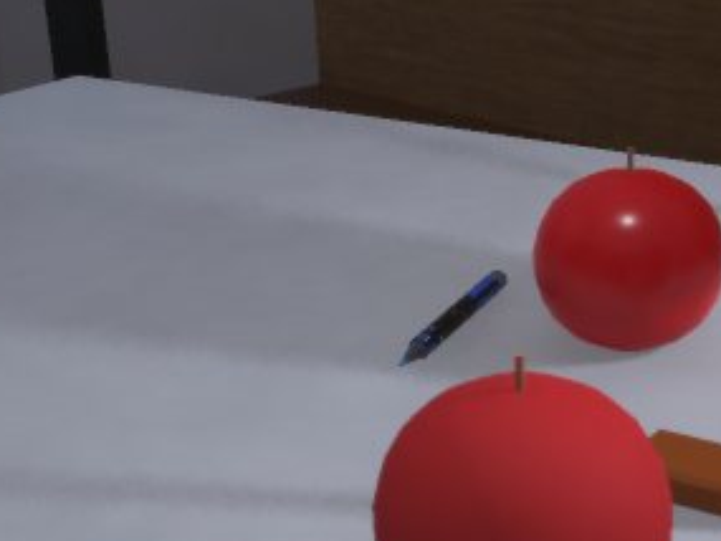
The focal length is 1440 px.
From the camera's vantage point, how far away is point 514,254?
27.81 inches

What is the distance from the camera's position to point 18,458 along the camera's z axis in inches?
20.78

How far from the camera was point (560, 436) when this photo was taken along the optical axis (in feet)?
1.191

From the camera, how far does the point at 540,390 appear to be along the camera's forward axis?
37.9 cm

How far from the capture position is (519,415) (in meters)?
0.369

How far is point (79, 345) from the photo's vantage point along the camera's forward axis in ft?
2.056

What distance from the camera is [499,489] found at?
356 millimetres
